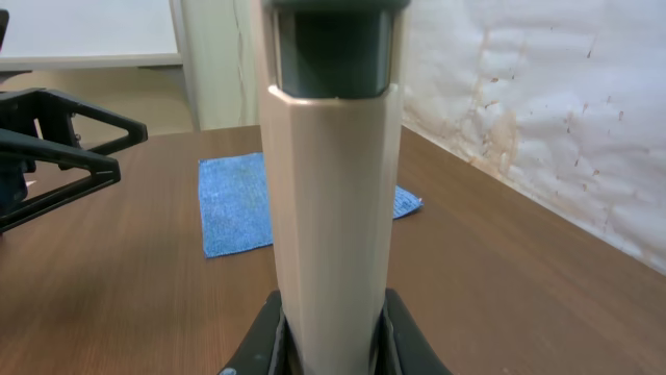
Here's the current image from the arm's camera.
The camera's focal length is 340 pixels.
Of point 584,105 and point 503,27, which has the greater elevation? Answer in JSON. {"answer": "point 503,27"}
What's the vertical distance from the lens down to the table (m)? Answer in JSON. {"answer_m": 0.269}
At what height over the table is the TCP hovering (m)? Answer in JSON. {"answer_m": 0.195}
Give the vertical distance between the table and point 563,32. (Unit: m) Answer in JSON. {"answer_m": 0.237}
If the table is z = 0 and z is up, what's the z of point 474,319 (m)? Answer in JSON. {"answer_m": 0.000}
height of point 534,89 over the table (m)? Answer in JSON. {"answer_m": 0.158}
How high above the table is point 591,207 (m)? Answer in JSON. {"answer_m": 0.032}
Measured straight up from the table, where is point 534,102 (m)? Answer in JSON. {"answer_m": 0.140}
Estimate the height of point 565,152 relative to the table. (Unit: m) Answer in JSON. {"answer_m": 0.087}
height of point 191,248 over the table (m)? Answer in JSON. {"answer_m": 0.000}
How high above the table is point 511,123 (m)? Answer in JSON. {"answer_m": 0.098}
